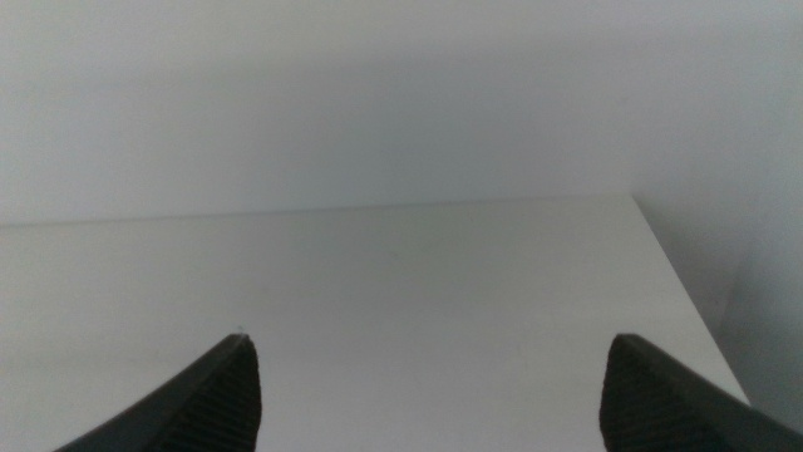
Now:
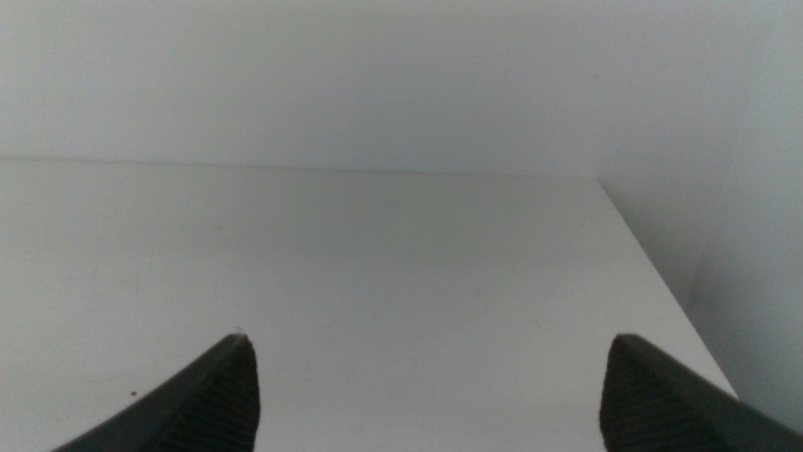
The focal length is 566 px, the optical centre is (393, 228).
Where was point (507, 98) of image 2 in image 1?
[537, 124]
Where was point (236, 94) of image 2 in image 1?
[269, 147]
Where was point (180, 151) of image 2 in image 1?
[222, 202]
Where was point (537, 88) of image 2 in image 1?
[567, 112]
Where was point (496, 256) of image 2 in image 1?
[538, 300]
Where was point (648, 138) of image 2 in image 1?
[685, 149]
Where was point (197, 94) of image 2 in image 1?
[232, 150]
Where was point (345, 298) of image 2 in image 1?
[396, 364]
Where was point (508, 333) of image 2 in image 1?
[556, 395]
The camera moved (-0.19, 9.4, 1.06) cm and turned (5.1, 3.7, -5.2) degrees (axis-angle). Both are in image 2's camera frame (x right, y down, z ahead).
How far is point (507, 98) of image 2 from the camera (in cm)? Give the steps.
Match in image 1: (537, 124)
Lens distortion: small
Corrected for the turn = (537, 124) rotated by (-5.1, -3.7, 5.2) degrees = (504, 188)
Shift in y = 188 - 98 = 90 px
Pixels from centre = 188 - 228 = -40 px
Depth = (focal length · move down - pixels from centre · move ahead) / shift = (566 · 9.4 - (-40) · 1.06) / 90 = (5320.4 - (-42.4)) / 90 = 5362.8 / 90 = 59.6 cm
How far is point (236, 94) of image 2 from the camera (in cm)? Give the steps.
Match in image 1: (269, 147)
Lens distortion: small
Corrected for the turn = (269, 147) rotated by (-5.1, -3.7, 5.2) degrees = (237, 184)
Shift in y = 184 - 94 = 90 px
Pixels from centre = 184 - 228 = -44 px
Depth = (focal length · move down - pixels from centre · move ahead) / shift = (566 · 9.4 - (-44) · 1.06) / 90 = (5320.4 - (-46.64)) / 90 = 5367.04 / 90 = 59.6 cm
